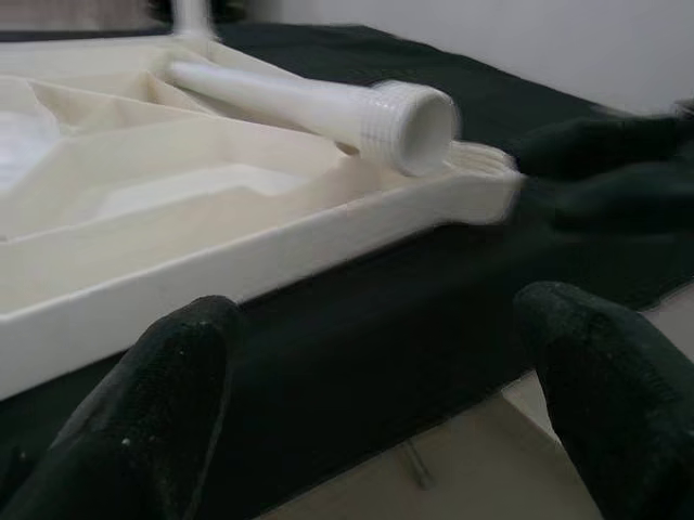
Question: Can you tell how far the spot at pixel x=171, y=481 is from the camera? In centimeters, please.
Answer: From the viewpoint of this photo, the spot at pixel x=171, y=481 is 6.5 centimeters away.

Question: Would you say the spot at pixel x=137, y=413 or the spot at pixel x=374, y=336 is farther from the camera?
Answer: Comparing the spot at pixel x=374, y=336 and the spot at pixel x=137, y=413, the more distant object is the spot at pixel x=374, y=336.

Question: Which sits in front relative to the camera, the spot at pixel x=229, y=327 or the spot at pixel x=609, y=373?
Answer: For the spot at pixel x=229, y=327 versus the spot at pixel x=609, y=373, closer to the camera is the spot at pixel x=609, y=373.

